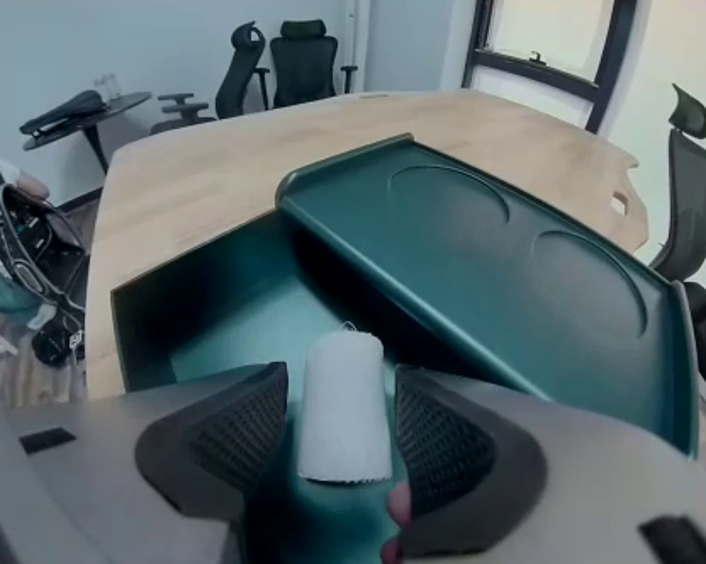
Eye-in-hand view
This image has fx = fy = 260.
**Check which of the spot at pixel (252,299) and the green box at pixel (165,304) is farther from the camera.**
The spot at pixel (252,299)

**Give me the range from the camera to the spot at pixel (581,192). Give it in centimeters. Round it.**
Roughly 32 cm

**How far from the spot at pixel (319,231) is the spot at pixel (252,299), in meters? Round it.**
Roughly 0.07 m

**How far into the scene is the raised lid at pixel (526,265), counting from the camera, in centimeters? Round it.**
Roughly 12 cm

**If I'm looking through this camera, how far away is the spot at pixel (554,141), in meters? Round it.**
Roughly 0.49 m

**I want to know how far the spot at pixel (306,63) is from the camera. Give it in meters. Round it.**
Roughly 1.40 m

